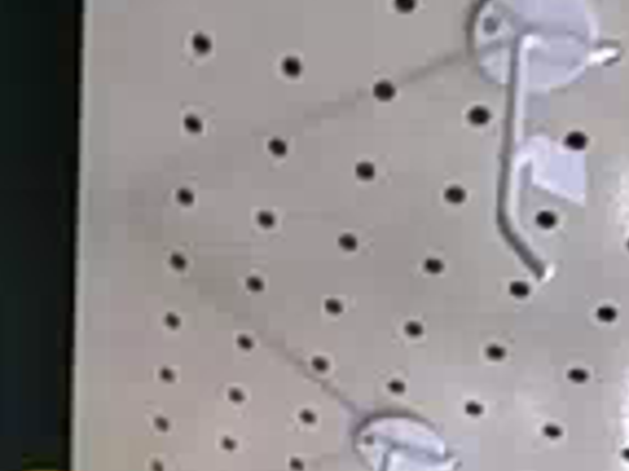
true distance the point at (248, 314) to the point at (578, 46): 0.15 m
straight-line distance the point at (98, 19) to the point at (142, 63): 0.02 m
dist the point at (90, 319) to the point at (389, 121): 0.15 m
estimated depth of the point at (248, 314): 0.35 m
